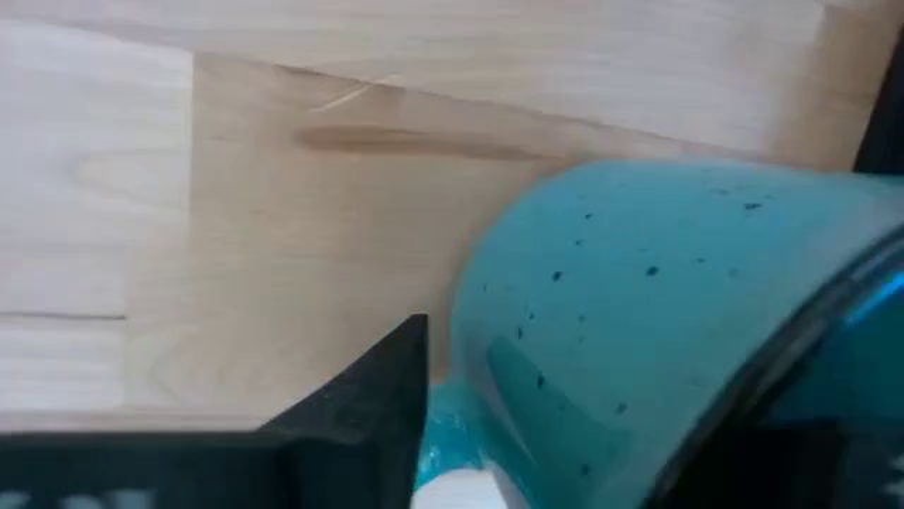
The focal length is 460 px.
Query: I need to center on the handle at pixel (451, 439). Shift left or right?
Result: left
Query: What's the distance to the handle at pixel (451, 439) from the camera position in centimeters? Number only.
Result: 11.9
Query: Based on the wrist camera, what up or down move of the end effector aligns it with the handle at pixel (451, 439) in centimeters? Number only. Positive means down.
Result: +3.1
